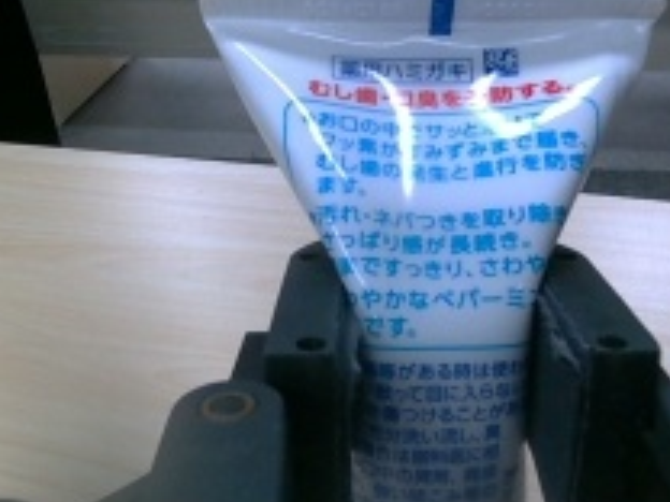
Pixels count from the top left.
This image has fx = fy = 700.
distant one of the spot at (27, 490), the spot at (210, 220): The spot at (210, 220)
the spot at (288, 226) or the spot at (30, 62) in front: The spot at (288, 226)
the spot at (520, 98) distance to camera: 89 millimeters
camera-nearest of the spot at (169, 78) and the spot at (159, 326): The spot at (159, 326)
